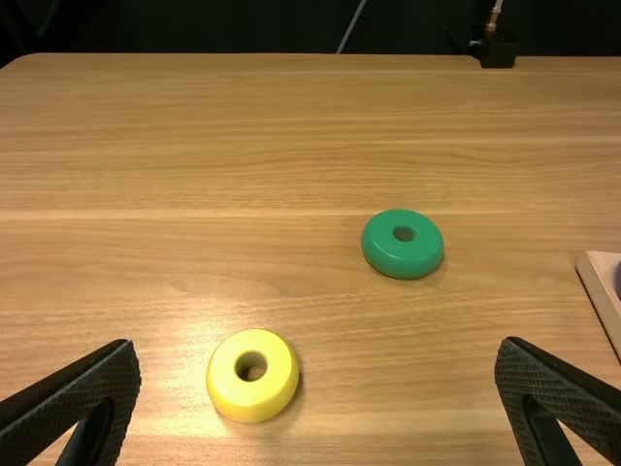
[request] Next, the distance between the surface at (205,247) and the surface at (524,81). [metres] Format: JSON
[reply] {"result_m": 0.475}
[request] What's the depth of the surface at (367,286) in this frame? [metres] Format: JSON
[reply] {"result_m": 0.257}
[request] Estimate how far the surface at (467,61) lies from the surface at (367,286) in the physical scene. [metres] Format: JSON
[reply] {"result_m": 0.447}
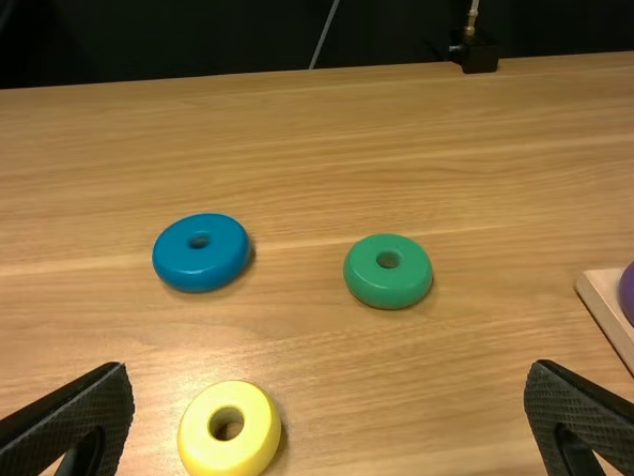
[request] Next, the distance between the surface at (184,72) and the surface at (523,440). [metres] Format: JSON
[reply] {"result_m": 0.600}
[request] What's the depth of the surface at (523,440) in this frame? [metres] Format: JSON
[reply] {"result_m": 0.201}
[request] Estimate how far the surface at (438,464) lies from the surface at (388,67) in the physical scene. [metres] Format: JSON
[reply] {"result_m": 0.510}
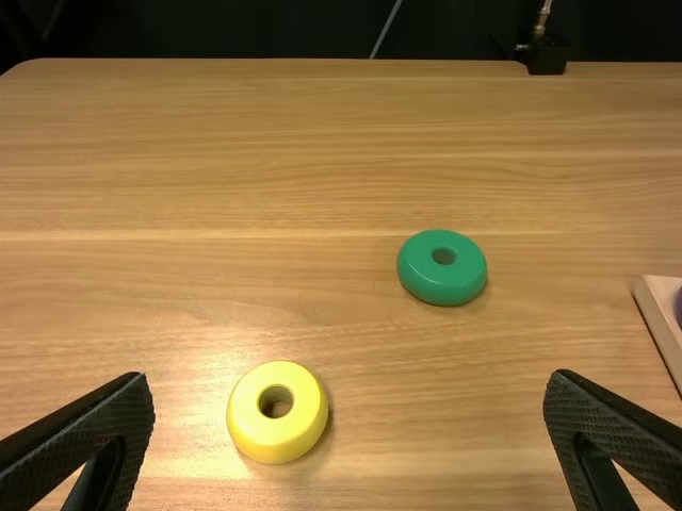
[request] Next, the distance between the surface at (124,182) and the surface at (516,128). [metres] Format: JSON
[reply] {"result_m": 0.380}
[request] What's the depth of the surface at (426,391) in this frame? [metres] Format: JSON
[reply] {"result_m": 0.220}
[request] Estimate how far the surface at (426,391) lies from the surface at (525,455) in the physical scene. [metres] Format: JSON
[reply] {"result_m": 0.054}
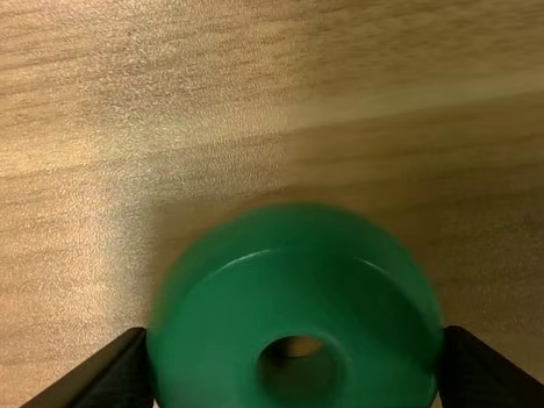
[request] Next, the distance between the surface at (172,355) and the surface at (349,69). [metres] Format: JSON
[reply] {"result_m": 0.062}
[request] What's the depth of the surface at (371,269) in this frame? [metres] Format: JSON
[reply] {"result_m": 0.074}
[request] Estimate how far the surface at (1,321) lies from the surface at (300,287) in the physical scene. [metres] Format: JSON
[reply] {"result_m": 0.070}
